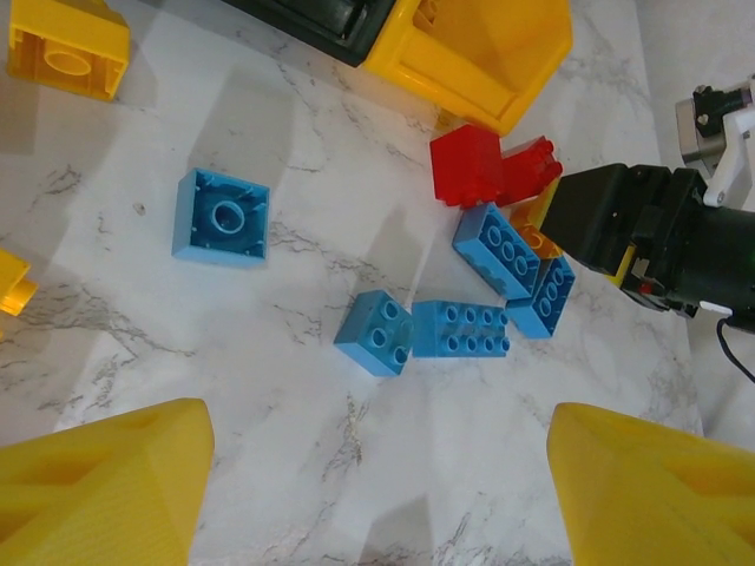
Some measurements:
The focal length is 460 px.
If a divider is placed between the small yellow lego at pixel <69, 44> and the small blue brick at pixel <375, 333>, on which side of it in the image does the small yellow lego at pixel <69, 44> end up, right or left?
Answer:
left
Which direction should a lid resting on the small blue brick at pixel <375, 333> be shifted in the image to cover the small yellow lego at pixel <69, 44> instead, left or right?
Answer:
left
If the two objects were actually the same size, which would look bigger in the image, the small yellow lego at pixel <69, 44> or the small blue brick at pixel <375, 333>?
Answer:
the small yellow lego
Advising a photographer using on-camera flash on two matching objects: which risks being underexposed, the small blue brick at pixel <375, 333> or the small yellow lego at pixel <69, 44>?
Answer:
the small blue brick
